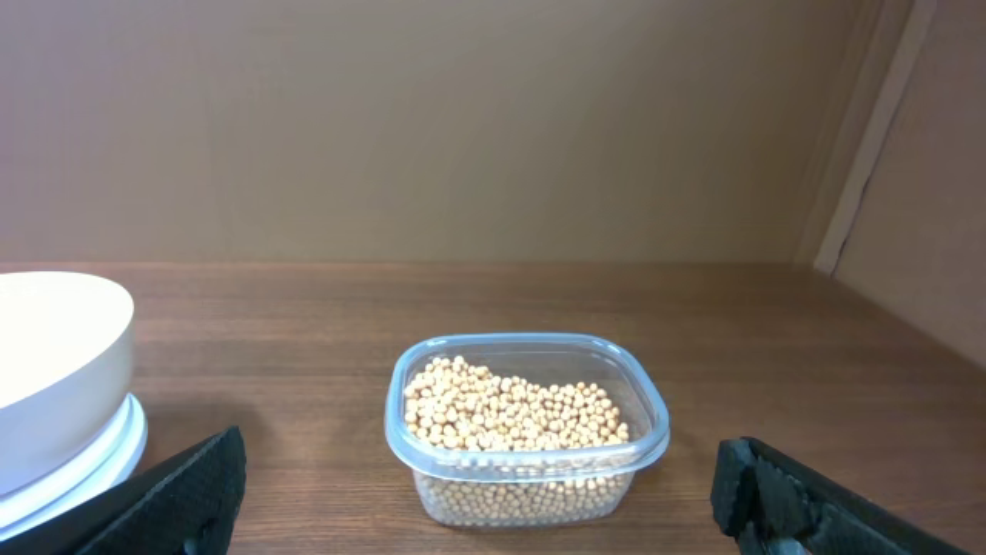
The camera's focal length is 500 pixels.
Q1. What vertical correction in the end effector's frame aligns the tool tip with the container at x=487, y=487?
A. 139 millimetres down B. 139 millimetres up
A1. A.

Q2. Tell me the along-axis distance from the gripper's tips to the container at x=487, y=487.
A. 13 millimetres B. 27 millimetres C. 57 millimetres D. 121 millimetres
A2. D.

